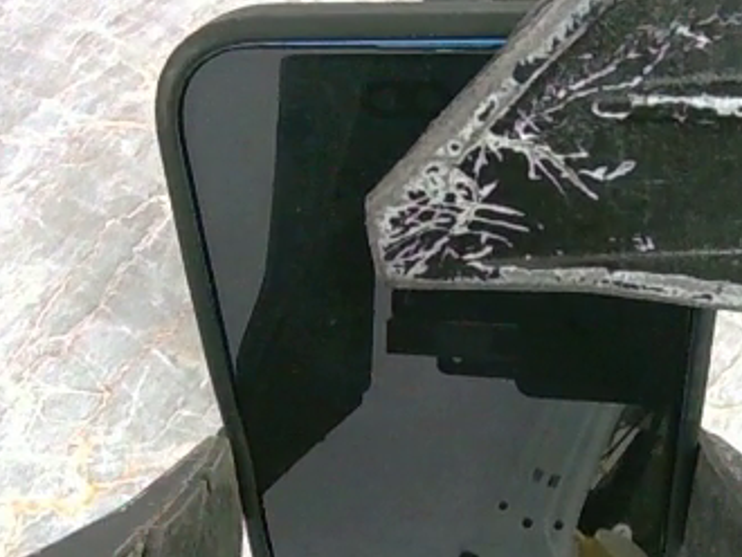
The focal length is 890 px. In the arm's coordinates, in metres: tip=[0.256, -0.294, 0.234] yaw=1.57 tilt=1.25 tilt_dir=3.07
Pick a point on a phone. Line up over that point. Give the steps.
Phone: pixel (464, 459)
Going straight down, the gripper lands at: (475, 458)
Offset right in the image ≈ -0.004 m
Offset up in the image ≈ -0.003 m
Image right, in the arm's axes = (cos(yaw), sin(yaw)) = (cos(1.57), sin(1.57)) = (0.001, 1.000)
Image up, in the arm's axes = (-sin(yaw), cos(yaw)) = (-1.000, 0.001)
Move = offset right * image right + offset up * image up = -0.004 * (0.001, 1.000) + (-0.003) * (-1.000, 0.001) = (0.003, -0.004) m
Target = tip + move = (0.256, -0.294) + (0.003, -0.004) = (0.259, -0.298) m
Length of the move = sqrt(0.003^2 + (-0.004)^2) = 0.005 m
Lined up to begin with (within 0.02 m)? 0.005 < 0.02, so yes
